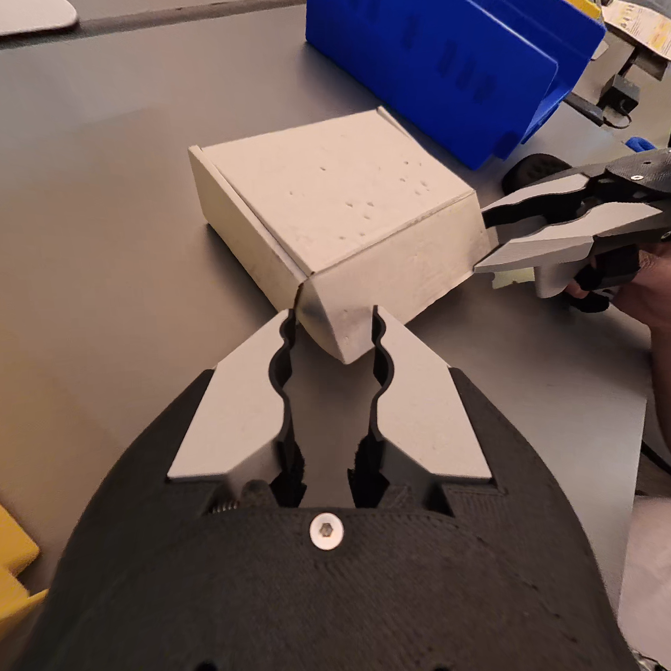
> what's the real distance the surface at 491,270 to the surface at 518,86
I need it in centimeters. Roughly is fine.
19 cm
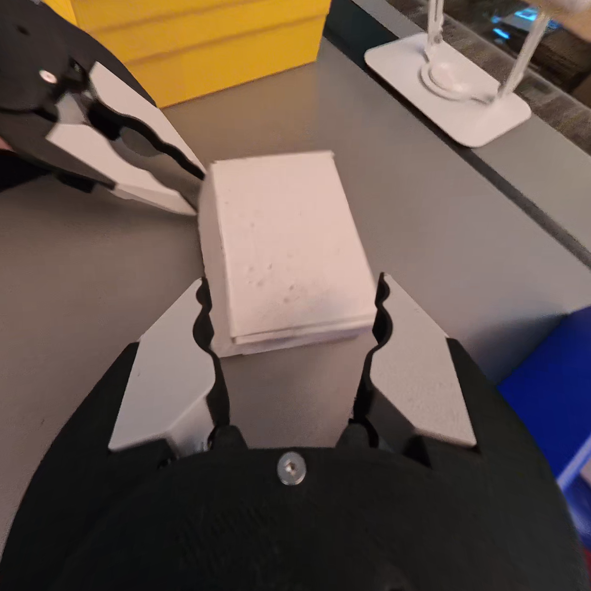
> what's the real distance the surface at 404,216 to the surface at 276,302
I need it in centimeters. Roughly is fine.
20 cm
